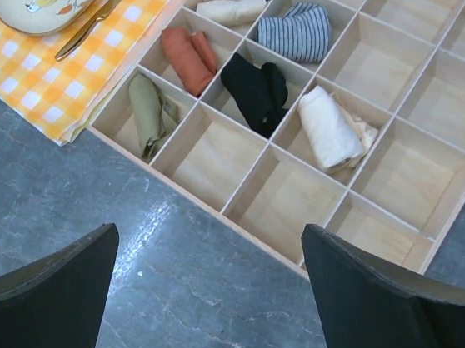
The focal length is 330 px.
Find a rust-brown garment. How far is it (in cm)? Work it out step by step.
Position in the image: (191, 56)
Opposite edges: (173, 67), (210, 47)
Span in pixels = √((210 − 173)² + (67 − 47)²) = 42 px
Physical span ≈ 6.1 cm
Depth = focal length × physical span / span in pixels = 330 × 6.1 / 42 = 47.9 cm
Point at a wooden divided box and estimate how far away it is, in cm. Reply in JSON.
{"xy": [402, 67], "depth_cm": 45.3}
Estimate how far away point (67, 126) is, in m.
0.49
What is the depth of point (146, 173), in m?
0.47
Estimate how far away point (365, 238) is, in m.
0.41
